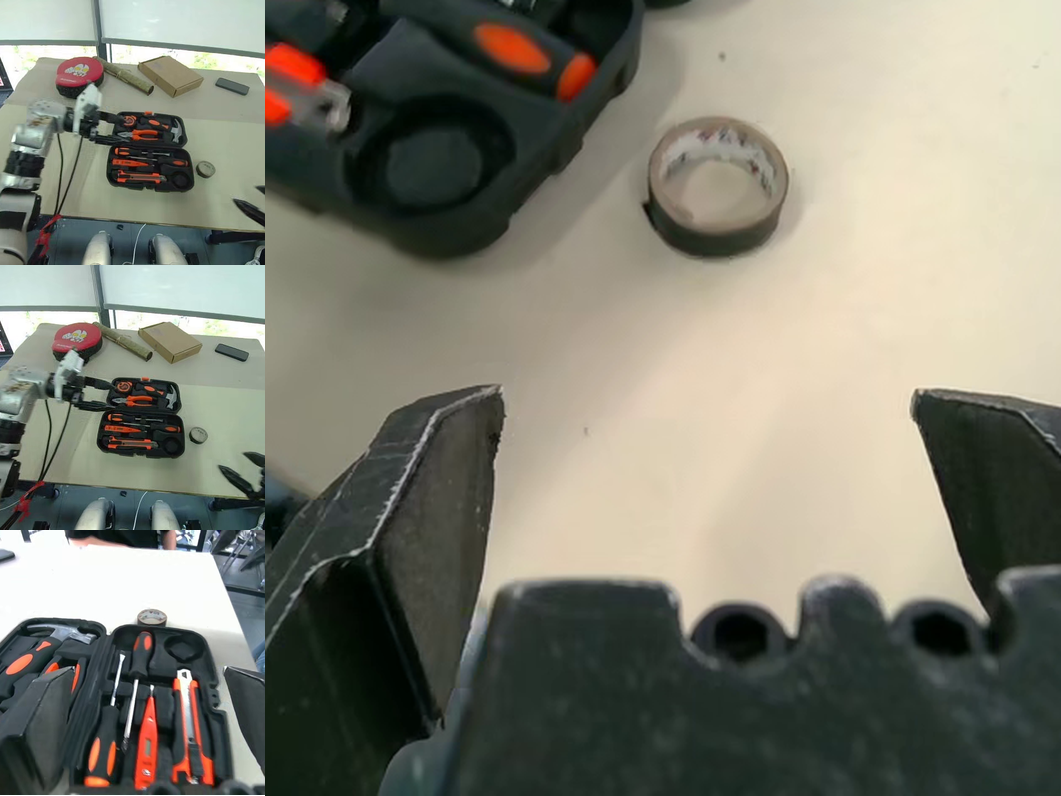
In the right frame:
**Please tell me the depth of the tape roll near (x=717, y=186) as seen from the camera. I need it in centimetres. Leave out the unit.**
24.4

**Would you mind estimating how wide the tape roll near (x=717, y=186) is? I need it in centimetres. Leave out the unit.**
5.0

